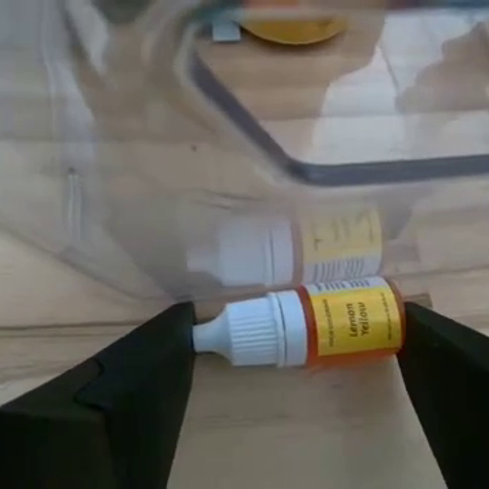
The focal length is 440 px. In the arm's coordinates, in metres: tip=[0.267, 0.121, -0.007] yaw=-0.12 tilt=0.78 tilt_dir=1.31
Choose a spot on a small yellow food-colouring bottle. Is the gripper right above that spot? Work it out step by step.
Small yellow food-colouring bottle: pixel (329, 326)
Going straight down, the gripper lands at: (298, 325)
Offset right in the image ≈ 0.004 m
Offset up in the image ≈ -0.003 m
Image right, in the arm's axes = (cos(yaw), sin(yaw)) = (cos(-0.12), sin(-0.12)) = (0.993, -0.120)
Image up, in the arm's axes = (-sin(yaw), cos(yaw)) = (0.120, 0.993)
Move = offset right * image right + offset up * image up = 0.004 * (0.993, -0.120) + (-0.003) * (0.120, 0.993) = (0.004, -0.003) m
Target = tip + move = (0.267, 0.121) + (0.004, -0.003) = (0.271, 0.118) m
Length of the move = sqrt(0.004^2 + (-0.003)^2) = 0.005 m
Lined up (within 0.02 m)? 0.005 < 0.02, so yes
